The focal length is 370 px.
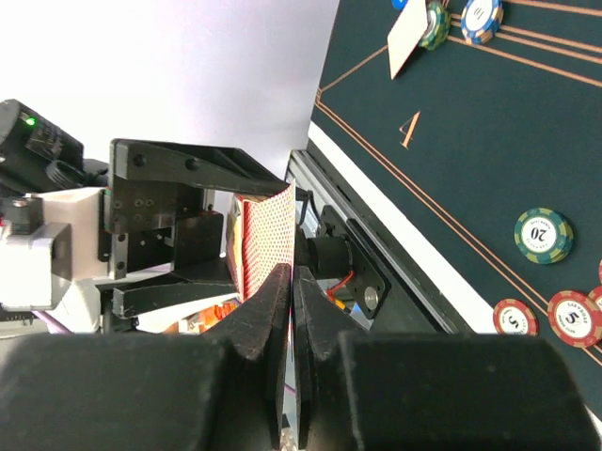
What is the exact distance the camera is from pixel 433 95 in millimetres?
395

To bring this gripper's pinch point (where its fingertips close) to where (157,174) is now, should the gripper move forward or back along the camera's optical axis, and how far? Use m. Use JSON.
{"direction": "forward", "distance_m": 0.081}

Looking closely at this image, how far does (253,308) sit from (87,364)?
0.209ft

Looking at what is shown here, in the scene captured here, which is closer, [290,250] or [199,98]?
[290,250]

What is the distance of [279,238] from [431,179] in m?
0.278

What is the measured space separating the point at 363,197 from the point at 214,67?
0.334 meters

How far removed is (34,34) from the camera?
51.1 centimetres

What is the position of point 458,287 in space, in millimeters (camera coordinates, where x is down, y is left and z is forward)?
(63, -159, 367)

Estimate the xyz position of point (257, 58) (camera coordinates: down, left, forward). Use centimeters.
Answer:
(-28.2, 7.1, 62.9)

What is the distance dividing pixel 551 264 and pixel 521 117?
4.78 inches

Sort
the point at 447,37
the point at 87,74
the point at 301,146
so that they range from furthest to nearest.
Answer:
the point at 301,146 > the point at 87,74 > the point at 447,37

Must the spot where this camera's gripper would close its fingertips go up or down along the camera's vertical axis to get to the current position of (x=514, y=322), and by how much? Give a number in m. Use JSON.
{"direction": "down", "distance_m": 0.064}

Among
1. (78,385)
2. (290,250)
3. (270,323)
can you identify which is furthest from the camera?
(290,250)

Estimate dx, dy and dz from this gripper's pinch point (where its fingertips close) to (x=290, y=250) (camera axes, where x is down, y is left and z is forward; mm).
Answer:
(-7, 1, 16)

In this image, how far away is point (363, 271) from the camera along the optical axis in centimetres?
51.3

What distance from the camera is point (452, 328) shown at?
0.380 meters

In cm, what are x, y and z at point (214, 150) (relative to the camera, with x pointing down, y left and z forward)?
(-5.5, 6.3, 27.6)

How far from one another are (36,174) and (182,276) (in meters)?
0.125

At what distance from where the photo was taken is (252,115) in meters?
0.685

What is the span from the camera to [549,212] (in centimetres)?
27.1

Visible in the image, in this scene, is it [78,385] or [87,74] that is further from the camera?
[87,74]

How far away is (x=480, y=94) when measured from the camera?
0.340m

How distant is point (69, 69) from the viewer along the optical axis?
547 mm

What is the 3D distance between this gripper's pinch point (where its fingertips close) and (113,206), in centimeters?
14.2

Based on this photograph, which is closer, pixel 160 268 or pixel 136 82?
pixel 160 268

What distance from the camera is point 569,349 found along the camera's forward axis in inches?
10.65

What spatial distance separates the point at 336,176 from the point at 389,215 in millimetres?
157
